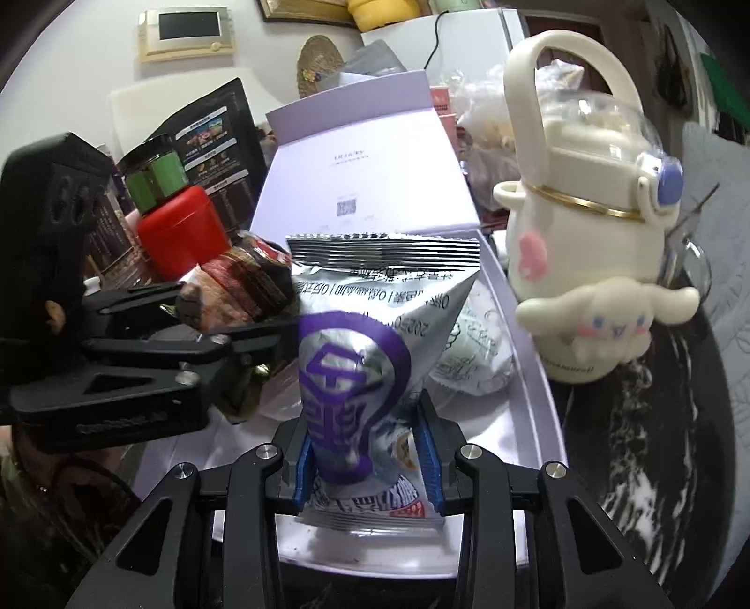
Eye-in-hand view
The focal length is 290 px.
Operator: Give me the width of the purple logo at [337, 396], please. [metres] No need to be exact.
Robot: 0.03 metres.
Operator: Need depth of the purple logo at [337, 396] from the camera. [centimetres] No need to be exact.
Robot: 8 centimetres.
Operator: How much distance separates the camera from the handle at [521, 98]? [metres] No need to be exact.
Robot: 0.08 metres.
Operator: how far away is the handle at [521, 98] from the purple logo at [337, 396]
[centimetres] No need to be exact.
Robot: 13 centimetres.
